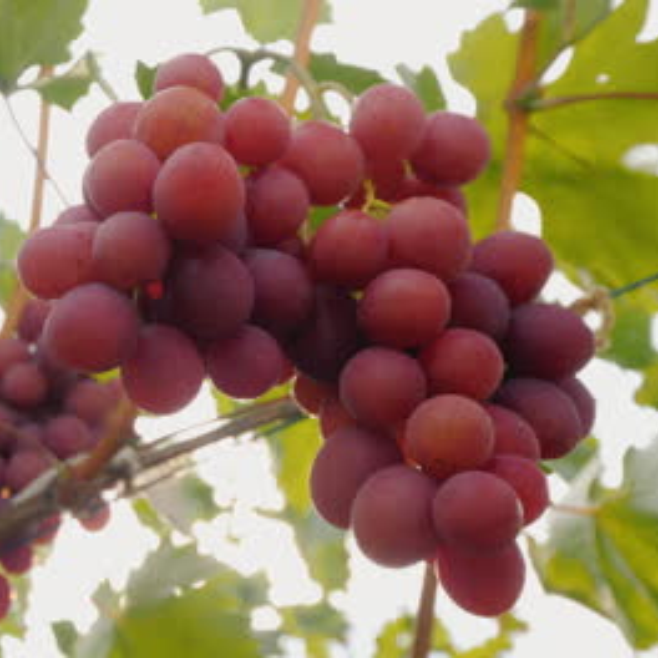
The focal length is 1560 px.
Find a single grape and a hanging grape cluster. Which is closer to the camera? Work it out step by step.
Single grape: pixel (395, 517), depth ≈ 35.2 cm
Hanging grape cluster: pixel (327, 310), depth ≈ 39.3 cm
Compare the depths: 35.2 < 39.3
Closer to the camera: single grape
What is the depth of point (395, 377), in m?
0.37
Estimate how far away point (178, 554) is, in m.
0.59
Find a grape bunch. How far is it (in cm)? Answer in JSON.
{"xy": [437, 360], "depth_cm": 37.7}
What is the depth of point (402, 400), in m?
0.37
